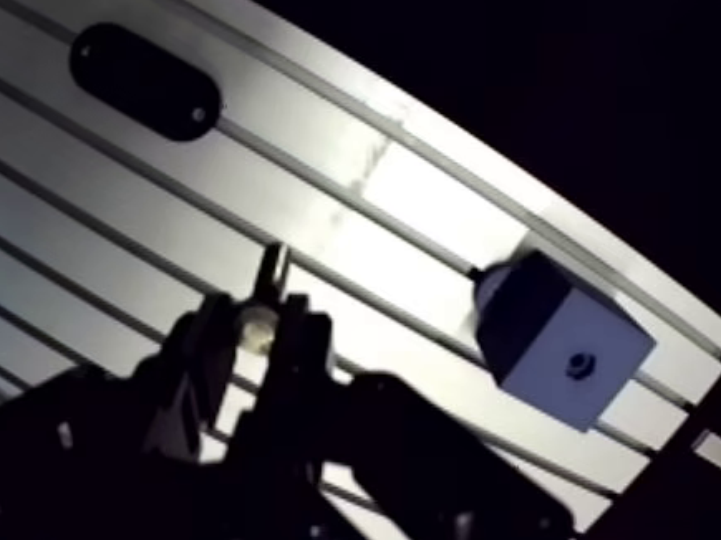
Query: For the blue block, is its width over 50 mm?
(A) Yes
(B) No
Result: (A)
